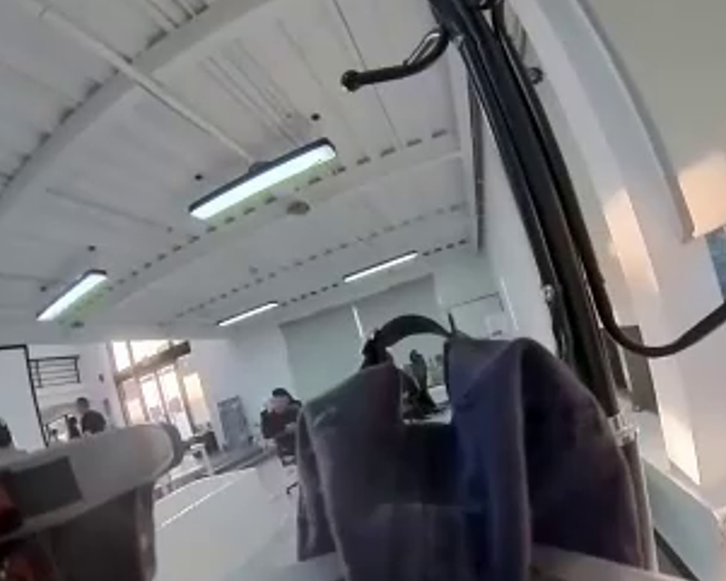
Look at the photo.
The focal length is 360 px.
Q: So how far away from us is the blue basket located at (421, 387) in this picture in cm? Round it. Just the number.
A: Not in this picture.
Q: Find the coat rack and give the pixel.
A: (490, 90)
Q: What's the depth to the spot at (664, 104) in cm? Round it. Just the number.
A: 75
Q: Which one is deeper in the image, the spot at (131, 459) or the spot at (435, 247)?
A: spot at (435, 247)
